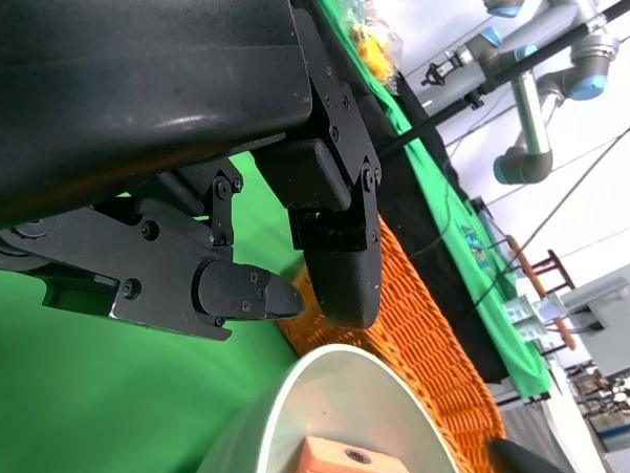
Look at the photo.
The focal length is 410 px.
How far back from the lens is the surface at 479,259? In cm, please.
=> 101
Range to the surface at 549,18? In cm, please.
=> 142
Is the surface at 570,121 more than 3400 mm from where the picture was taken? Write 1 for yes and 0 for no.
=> 0
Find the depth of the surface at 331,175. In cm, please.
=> 13
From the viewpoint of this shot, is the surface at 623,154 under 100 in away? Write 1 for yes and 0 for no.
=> 1
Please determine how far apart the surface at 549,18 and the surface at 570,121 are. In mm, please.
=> 482
